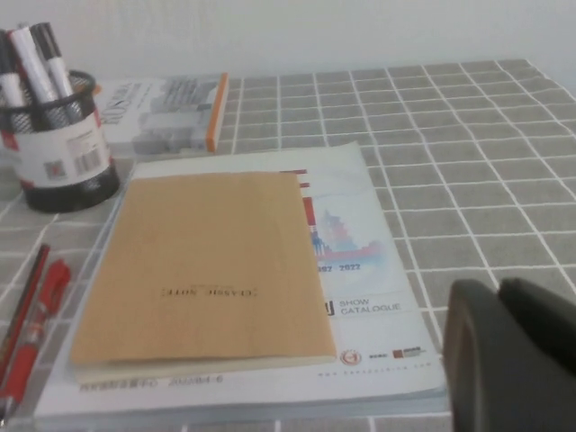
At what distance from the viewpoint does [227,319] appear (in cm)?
31.3

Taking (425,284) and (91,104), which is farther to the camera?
(91,104)

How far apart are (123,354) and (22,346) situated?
3.18 inches

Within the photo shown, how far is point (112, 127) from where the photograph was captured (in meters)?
0.583

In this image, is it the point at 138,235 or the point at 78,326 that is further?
the point at 138,235

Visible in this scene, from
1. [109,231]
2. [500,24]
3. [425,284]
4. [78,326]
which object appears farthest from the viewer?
[500,24]

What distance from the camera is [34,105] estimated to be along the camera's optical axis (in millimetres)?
423

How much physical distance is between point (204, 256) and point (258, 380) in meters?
0.104

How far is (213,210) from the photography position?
0.414 meters

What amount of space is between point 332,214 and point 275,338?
144mm

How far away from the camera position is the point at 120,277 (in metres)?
0.344

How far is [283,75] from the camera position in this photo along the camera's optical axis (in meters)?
0.745

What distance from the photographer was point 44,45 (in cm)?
43.3

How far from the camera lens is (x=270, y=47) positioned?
0.735 m

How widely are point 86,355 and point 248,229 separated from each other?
0.147 meters

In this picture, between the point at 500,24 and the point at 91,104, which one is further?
the point at 500,24

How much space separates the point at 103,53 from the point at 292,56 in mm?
255

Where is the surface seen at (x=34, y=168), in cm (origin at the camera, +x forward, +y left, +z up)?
(45.4, 20.4, 4.4)

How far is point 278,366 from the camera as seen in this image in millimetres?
294

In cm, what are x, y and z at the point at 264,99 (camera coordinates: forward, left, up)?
(67.3, 2.1, 15.2)

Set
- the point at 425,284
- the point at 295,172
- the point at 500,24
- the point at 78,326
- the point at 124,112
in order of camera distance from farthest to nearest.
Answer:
the point at 500,24 > the point at 124,112 > the point at 295,172 > the point at 425,284 > the point at 78,326

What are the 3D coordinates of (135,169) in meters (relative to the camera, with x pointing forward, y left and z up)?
(0.498, 0.133, 0.048)

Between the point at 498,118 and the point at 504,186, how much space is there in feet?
0.479
